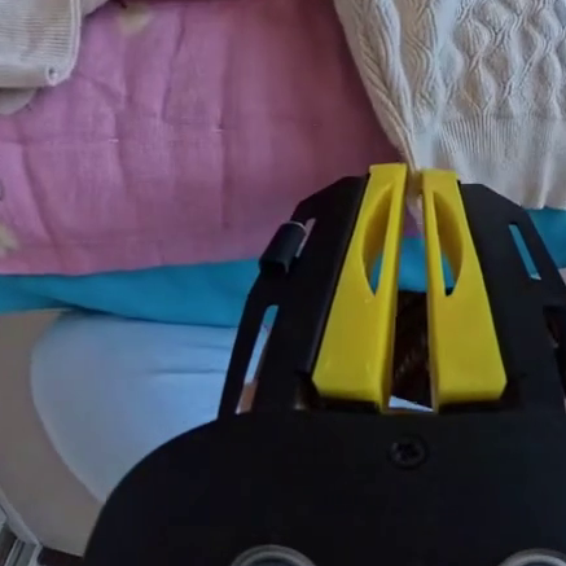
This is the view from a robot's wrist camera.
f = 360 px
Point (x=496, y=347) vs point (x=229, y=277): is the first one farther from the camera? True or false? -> false
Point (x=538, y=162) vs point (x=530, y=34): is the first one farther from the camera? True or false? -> true
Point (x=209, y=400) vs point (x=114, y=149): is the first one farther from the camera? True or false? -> true
